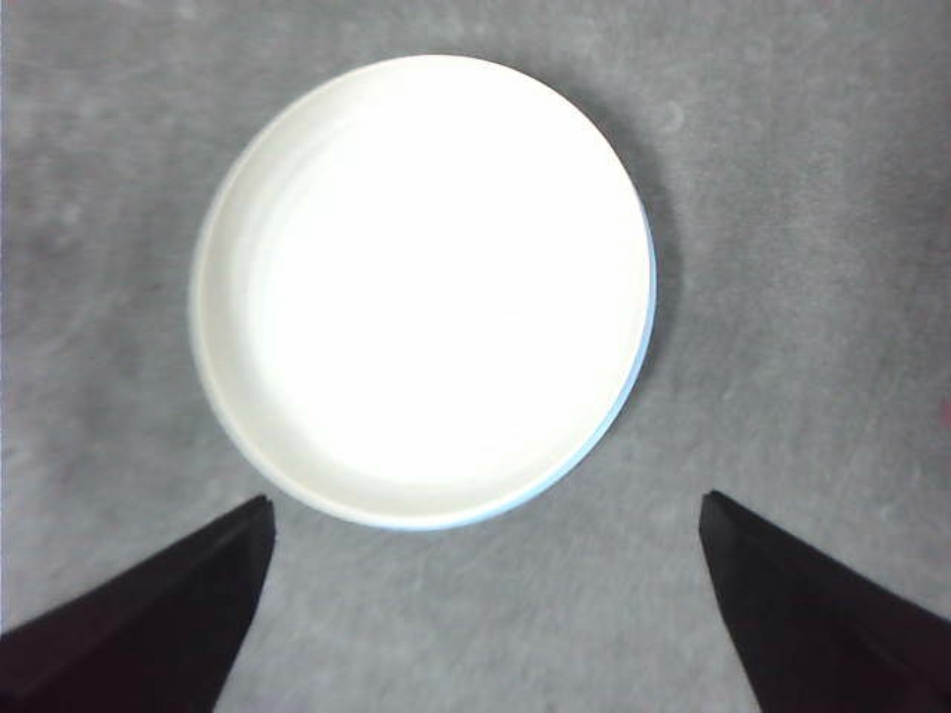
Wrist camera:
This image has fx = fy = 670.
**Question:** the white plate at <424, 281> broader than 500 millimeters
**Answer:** No.

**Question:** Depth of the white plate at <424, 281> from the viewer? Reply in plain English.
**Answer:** It's roughly 320 millimeters from the lens.

